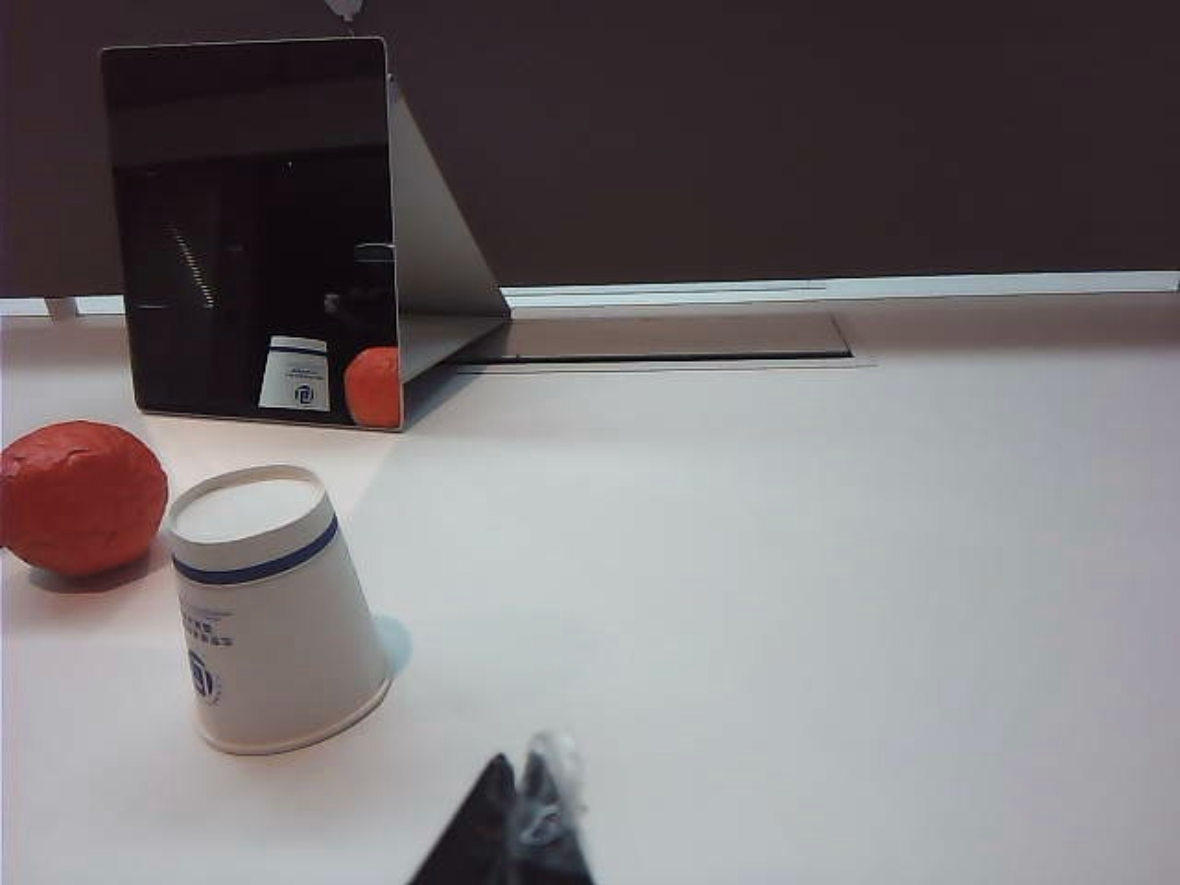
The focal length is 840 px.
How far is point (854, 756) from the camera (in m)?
0.293
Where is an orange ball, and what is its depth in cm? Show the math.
Position in the image: (83, 487)
Edges: (83, 421), (83, 574)
Apparent size = 574 - 421 = 153 px
Physical size ≈ 7.1 cm
Depth = focal length × physical size / apparent size = 840 × 7.1 / 153 = 39.0 cm
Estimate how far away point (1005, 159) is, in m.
0.665
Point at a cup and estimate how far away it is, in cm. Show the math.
Position in the image: (288, 664)
Edges: (257, 467), (302, 745)
Apparent size = √((302 - 257)² + (745 - 467)²) = 282 px
Physical size ≈ 10.4 cm
Depth = focal length × physical size / apparent size = 840 × 10.4 / 282 = 31.0 cm
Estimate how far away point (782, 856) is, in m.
0.260
